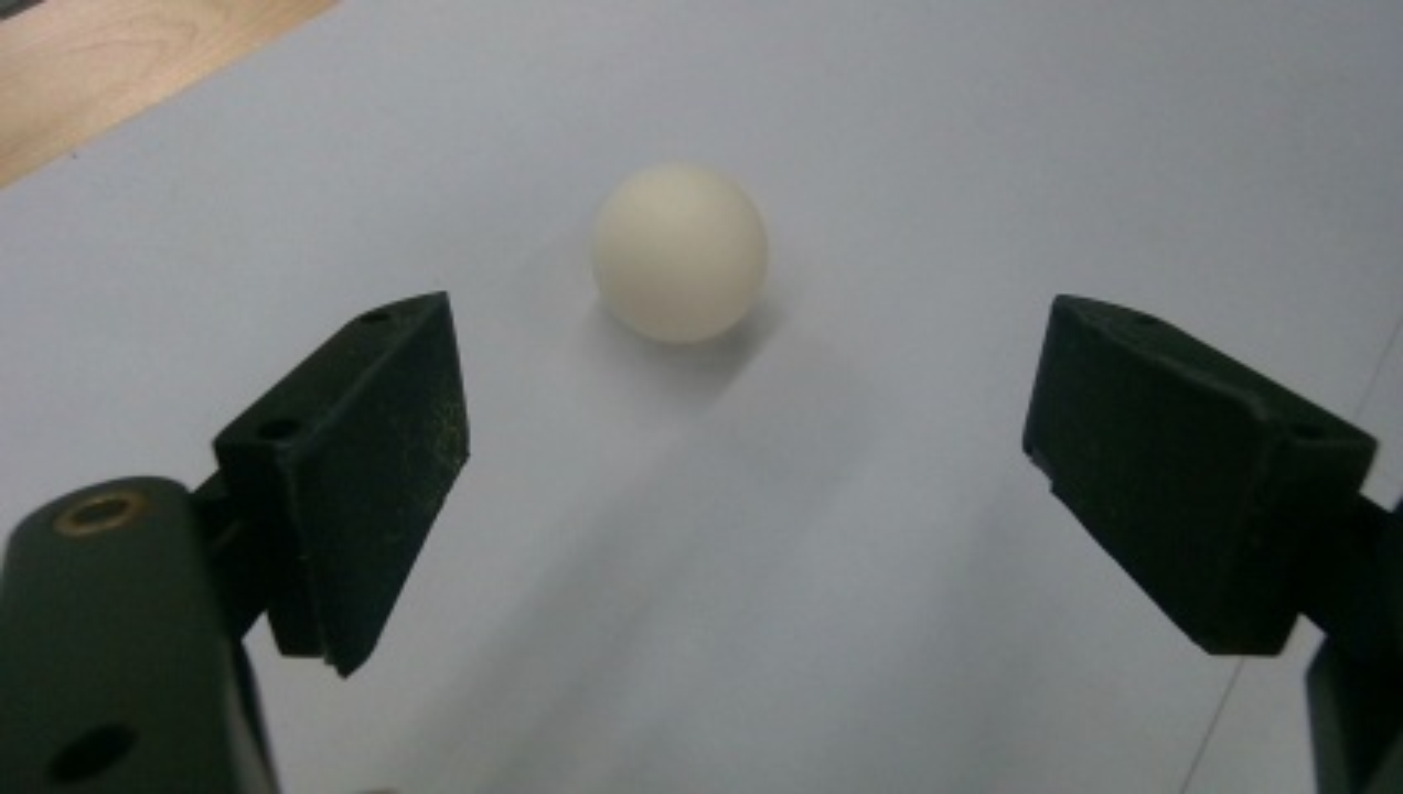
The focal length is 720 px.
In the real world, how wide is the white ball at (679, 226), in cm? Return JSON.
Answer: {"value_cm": 3.7}
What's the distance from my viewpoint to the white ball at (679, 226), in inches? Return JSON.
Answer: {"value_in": 5.8}
